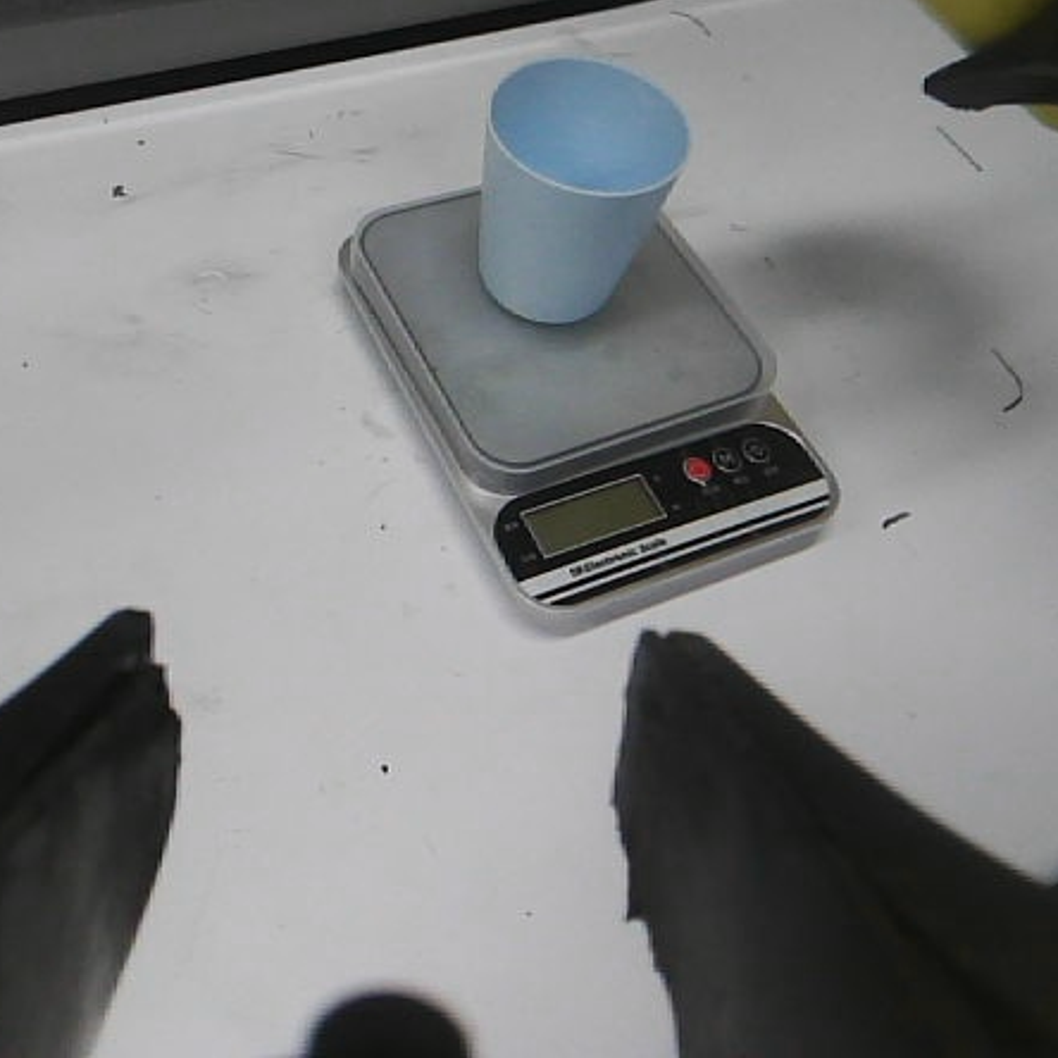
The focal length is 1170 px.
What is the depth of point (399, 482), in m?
0.470
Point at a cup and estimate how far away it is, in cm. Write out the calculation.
Pixel: (589, 141)
Opposite edges: (566, 323), (596, 60)
Size in the image = √((596 − 566)² + (323 − 60)²) = 265 px
Real size ≈ 10.0 cm
Depth = focal length × real size / size in the image = 1170 × 10.0 / 265 = 44.2 cm
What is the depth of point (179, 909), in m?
0.368
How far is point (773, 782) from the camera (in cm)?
8.4
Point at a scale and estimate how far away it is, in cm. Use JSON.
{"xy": [625, 461], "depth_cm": 46.2}
